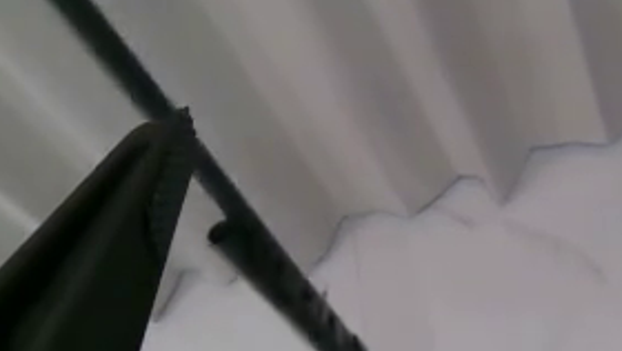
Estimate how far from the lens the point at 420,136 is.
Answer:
1.35 m
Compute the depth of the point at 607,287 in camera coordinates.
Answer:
1.18 m
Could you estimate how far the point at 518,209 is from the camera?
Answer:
1.36 m
